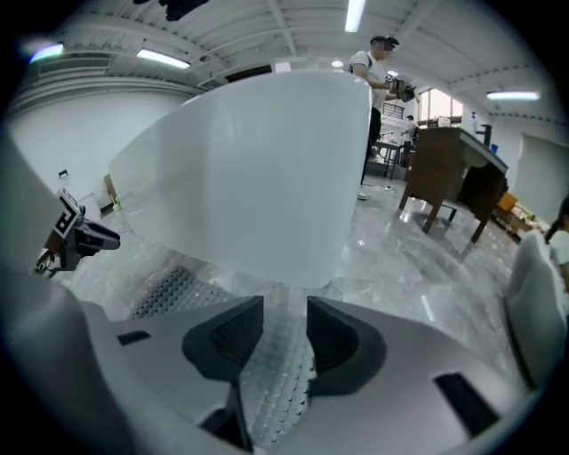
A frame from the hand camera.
Is point column 378, row 161 further away from the camera than point column 354, row 178? Yes or no?
Answer: yes
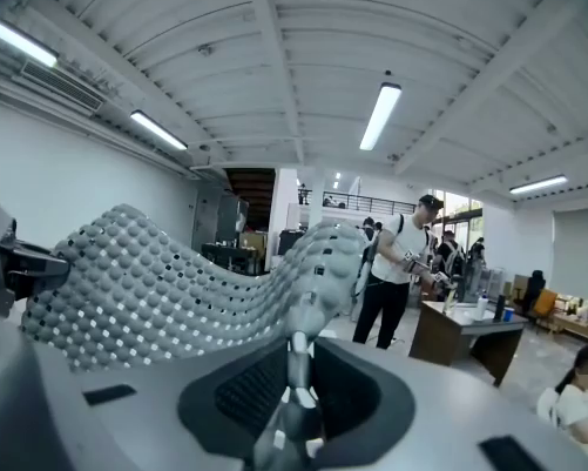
Is the person located at column 390, row 280 further away from the camera than point column 455, row 145? Yes or no?
Answer: no
